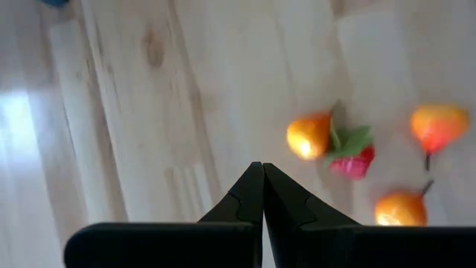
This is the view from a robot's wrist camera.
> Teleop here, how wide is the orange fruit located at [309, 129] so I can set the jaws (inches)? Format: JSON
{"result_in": 1.2}
